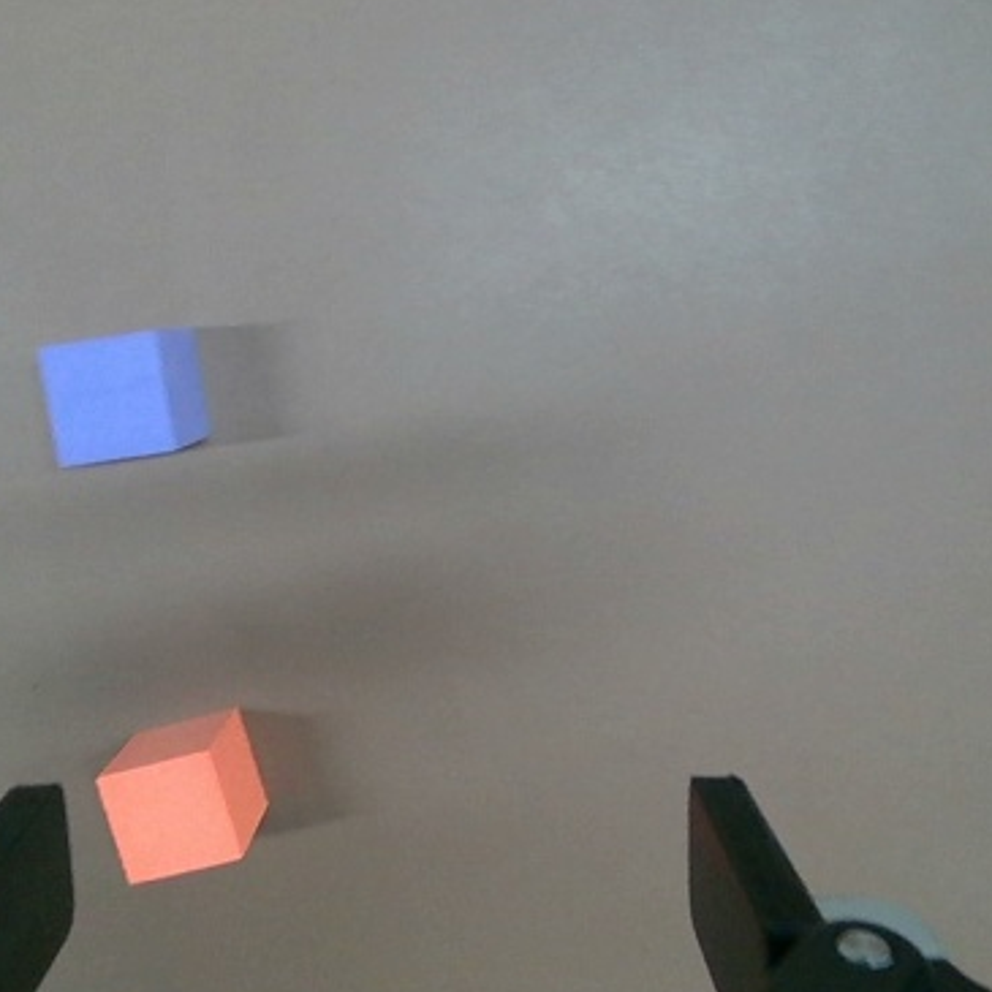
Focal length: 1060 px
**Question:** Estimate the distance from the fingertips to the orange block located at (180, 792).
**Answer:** Distance from the claw tips to the orange block located at (180, 792) is estimated at 16.3 inches.

